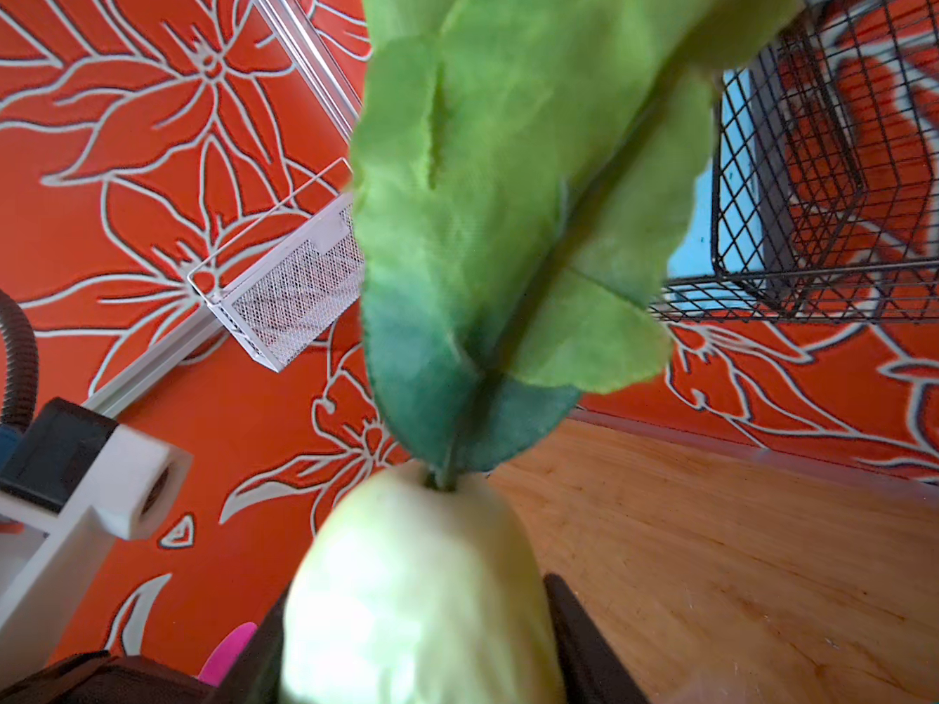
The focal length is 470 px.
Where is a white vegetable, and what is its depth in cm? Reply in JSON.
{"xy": [421, 664], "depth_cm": 5.8}
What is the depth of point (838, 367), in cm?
39.7
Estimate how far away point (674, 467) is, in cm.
54.0
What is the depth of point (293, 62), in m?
0.635
